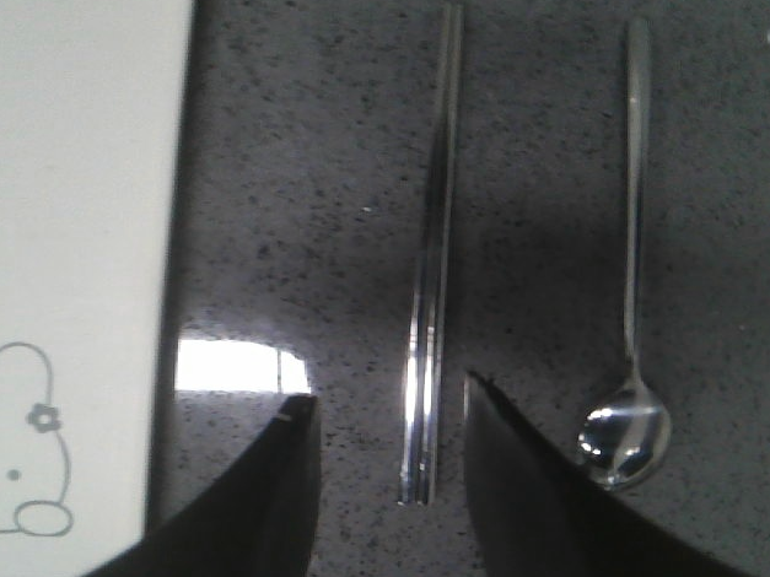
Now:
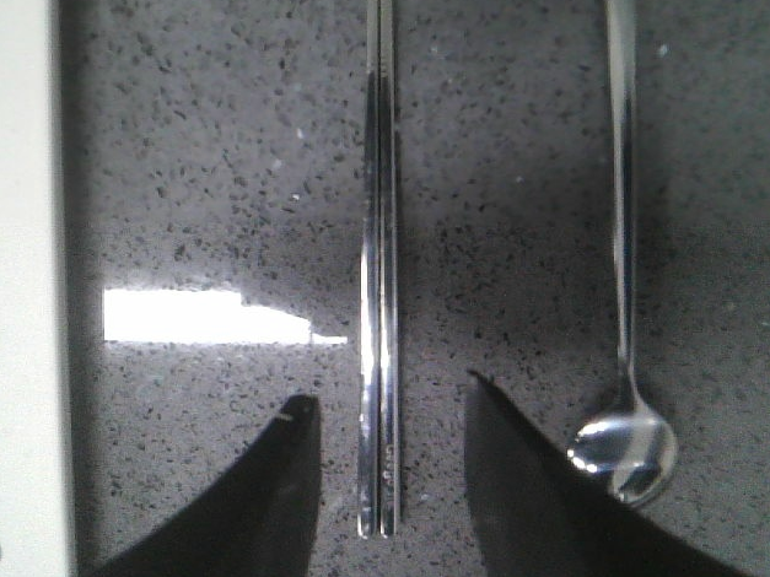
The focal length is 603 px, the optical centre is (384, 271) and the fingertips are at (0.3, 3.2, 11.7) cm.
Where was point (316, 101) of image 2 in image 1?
[389, 131]
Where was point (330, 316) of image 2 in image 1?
[386, 310]
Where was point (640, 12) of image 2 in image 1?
[654, 76]
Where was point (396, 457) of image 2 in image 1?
[434, 434]
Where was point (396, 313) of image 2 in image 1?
[442, 309]
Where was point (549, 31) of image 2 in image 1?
[581, 85]
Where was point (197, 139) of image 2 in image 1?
[288, 157]
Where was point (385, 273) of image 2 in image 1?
[435, 274]
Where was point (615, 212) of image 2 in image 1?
[626, 231]
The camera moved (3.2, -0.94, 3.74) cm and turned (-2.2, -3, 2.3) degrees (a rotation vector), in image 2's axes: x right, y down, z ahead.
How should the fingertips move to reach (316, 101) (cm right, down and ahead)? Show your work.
In image 1: (389, 131)
Lens distortion: small
With the camera's turn undone = (389, 131) rotated by (2.2, 3, -2.3) degrees = (415, 105)
Shift in x = 415 - 316 = 99 px
Pixels from centre = 415 - 384 = 31 px
Depth = (focal length * move right - pixels from centre * move ahead) / shift = (603 * 3.2 - 31 * 3.74) / 99 = (1929.6 - 115.94) / 99 = 1813.66 / 99 = 18.3 cm
Right of the camera = (x - centre x) * depth / focal length = (316 - 384) * 18.3 / 603 = -2.1 cm
Down from the camera = (y - centre y) * depth / focal length = (101 - 271) * 18.3 / 603 = -5.2 cm
Offset = (right, down, depth) - fingertips = (-2.1, -5.2, 18.3) - (0.3, 3.2, 11.7) = (-2.4, -8.4, 6.6) cm
Between the fingers? no
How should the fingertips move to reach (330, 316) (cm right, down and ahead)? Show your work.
In image 1: (386, 310)
Lens distortion: small
With the camera's turn undone = (386, 310) rotated by (2.2, 3, -2.3) degrees = (419, 286)
Shift in x = 419 - 330 = 89 px
Pixels from centre = 419 - 384 = 35 px
Depth = (focal length * move right - pixels from centre * move ahead) / shift = (603 * 3.2 - 35 * 3.74) / 89 = (1929.6 - 130.9) / 89 = 1798.7 / 89 = 20.2 cm
Right of the camera = (x - centre x) * depth / focal length = (330 - 384) * 20.2 / 603 = -1.8 cm
Down from the camera = (y - centre y) * depth / focal length = (316 - 271) * 20.2 / 603 = 1.5 cm
Offset = (right, down, depth) - fingertips = (-1.8, 1.5, 20.2) - (0.3, 3.2, 11.7) = (-2.1, -1.7, 8.5) cm
Between the fingers? no
